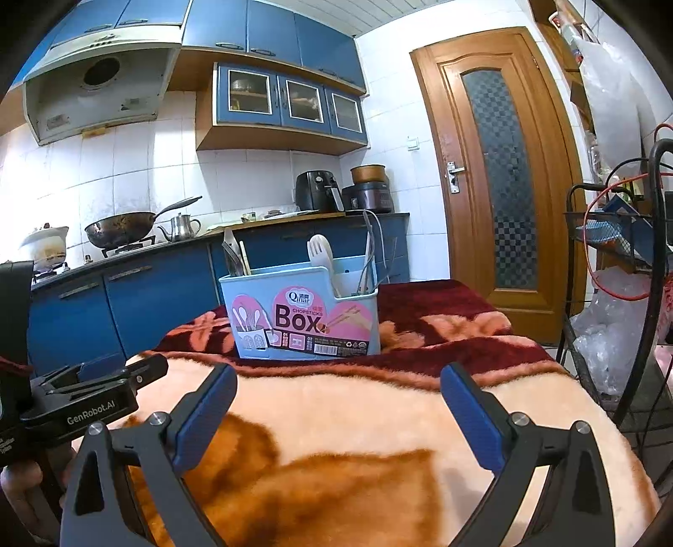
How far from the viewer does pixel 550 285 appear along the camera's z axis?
103.3 centimetres

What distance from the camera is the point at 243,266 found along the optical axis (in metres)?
0.337

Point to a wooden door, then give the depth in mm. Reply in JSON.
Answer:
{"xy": [500, 168], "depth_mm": 1053}

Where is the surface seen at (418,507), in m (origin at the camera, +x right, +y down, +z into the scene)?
(0.043, 0.116, 0.097)

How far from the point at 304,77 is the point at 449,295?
5.062ft

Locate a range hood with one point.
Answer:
(97,92)

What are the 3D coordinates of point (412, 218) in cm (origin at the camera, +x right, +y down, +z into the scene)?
(49.0, -47.8, 158.2)

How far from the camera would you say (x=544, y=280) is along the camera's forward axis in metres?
1.054

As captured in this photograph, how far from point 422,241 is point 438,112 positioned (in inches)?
33.02

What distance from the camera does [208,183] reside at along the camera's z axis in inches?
46.63

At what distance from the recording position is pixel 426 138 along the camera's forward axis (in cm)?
132.4

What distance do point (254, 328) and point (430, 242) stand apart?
1467 millimetres

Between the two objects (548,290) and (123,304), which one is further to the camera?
(548,290)

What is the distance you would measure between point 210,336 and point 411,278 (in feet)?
4.945

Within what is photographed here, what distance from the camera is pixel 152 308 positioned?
655 mm

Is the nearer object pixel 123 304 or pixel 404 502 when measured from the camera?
pixel 404 502

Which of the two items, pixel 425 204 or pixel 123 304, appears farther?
pixel 425 204

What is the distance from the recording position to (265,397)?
0.224 m

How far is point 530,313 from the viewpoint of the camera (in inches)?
44.99
